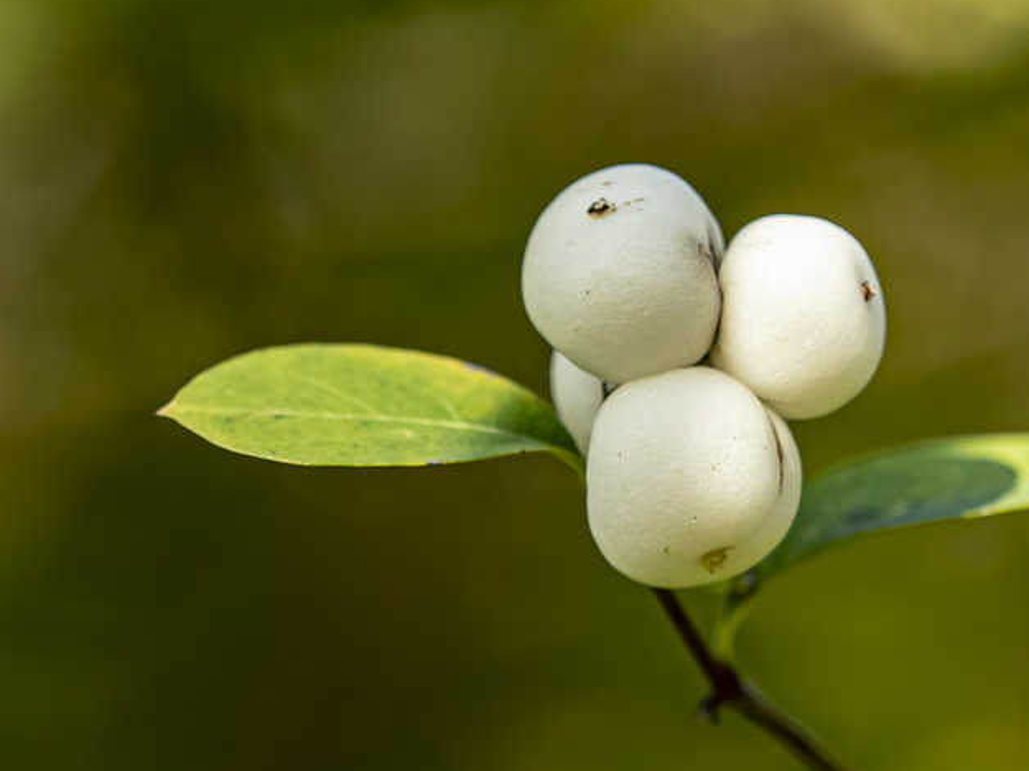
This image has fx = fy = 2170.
(1) Q: distance between the white berry cluster near <690, 364> and the white berry near <624, 272>?
Solution: 0.8 cm
(2) To grasp the white berry near <624, 272>, what opening width is needed?
Solution: 1.1 cm
(3) Estimate the white berry cluster near <690, 364>'s real width, not how big it looks in the image.
Solution: 2.1 cm
